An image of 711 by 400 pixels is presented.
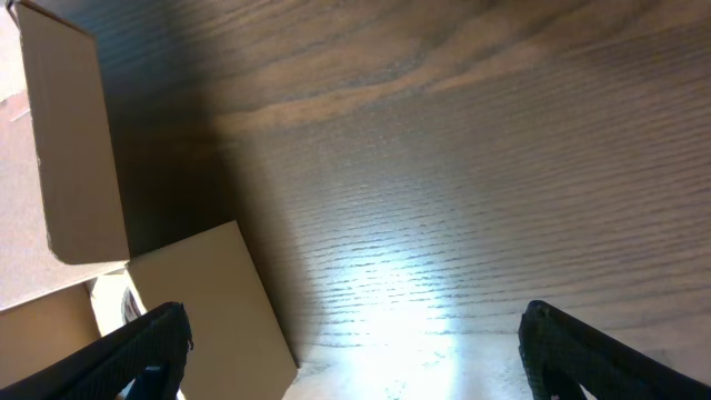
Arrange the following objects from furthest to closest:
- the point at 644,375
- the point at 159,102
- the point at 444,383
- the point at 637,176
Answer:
the point at 159,102 → the point at 444,383 → the point at 637,176 → the point at 644,375

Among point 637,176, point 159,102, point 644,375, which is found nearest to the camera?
point 644,375

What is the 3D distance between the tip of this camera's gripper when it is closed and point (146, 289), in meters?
0.148

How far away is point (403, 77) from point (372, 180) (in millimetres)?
69

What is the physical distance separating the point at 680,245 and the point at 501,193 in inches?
3.87

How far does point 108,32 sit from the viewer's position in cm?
27.9

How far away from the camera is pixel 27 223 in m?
0.213

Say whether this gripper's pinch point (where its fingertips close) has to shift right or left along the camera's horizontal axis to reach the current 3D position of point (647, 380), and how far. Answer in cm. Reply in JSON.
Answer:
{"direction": "right", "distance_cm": 5.0}

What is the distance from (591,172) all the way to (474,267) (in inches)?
3.45

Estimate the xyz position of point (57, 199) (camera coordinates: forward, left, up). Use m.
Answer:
(0.165, 0.137, -0.001)

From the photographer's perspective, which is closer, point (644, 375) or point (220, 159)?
point (644, 375)

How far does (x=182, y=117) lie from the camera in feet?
0.902

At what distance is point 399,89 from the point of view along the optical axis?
0.226 meters

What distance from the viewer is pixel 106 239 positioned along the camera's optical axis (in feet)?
0.593

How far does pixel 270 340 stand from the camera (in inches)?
10.73

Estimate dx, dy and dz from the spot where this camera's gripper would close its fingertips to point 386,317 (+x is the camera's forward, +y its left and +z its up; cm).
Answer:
(16.5, -2.5, -5.1)

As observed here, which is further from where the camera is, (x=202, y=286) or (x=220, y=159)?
(x=220, y=159)

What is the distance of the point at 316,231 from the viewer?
0.262 m

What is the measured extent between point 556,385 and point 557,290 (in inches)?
6.47

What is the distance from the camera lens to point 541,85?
20.3 cm

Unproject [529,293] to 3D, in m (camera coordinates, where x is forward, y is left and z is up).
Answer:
(0.228, -0.113, -0.061)

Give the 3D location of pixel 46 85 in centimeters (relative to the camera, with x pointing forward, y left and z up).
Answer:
(17.5, 15.0, 5.6)

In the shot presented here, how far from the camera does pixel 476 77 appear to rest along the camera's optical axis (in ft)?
0.695

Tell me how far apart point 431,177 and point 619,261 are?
0.120 metres

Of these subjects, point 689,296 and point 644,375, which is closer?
point 644,375

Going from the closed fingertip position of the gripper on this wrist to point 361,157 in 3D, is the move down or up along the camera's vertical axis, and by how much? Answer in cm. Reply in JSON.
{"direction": "up", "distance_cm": 6.2}

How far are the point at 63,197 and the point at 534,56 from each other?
25.4cm
